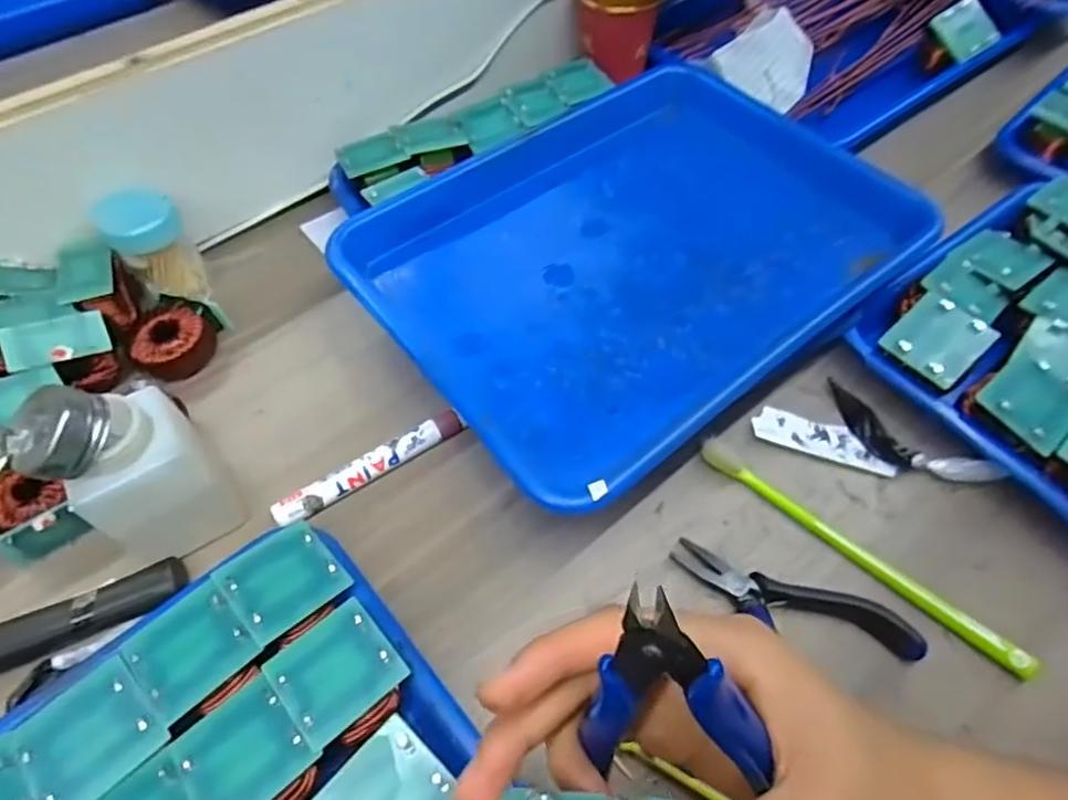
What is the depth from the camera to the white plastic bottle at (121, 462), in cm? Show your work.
Edges: (14, 469), (227, 469)
Actual size across the view ≈ 10.4 cm
Size in pixels = 227 − 14 = 213 px
Focal length ≈ 650 px
Distance from the camera = focal length × actual size / size in pixels = 650 × 10.4 / 213 = 31.7 cm
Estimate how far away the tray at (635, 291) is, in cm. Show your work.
Edges: (510, 477), (903, 182)
Actual size across the view ≈ 32.4 cm
Size in pixels = √((903 − 510)² + (477 − 182)²) = 491 px
Distance from the camera = focal length × actual size / size in pixels = 650 × 32.4 / 491 = 42.9 cm
